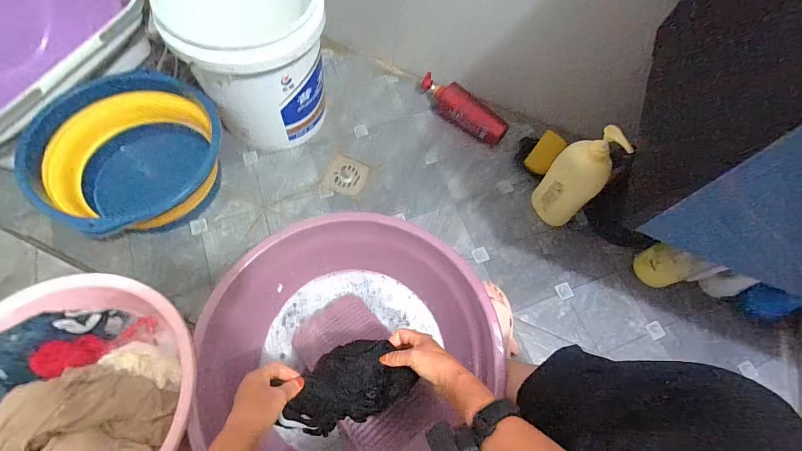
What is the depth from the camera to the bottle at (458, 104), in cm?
99.6
